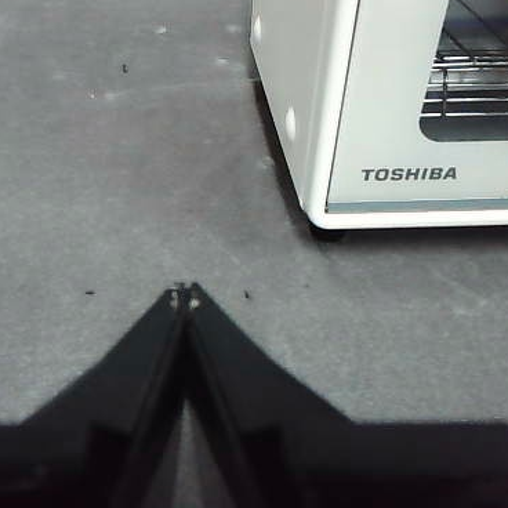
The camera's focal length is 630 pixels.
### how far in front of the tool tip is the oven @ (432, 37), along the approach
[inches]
5.1 in

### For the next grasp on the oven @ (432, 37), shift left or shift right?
Right

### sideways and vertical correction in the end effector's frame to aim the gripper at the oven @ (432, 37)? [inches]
Right by 3.5 in and up by 1.5 in

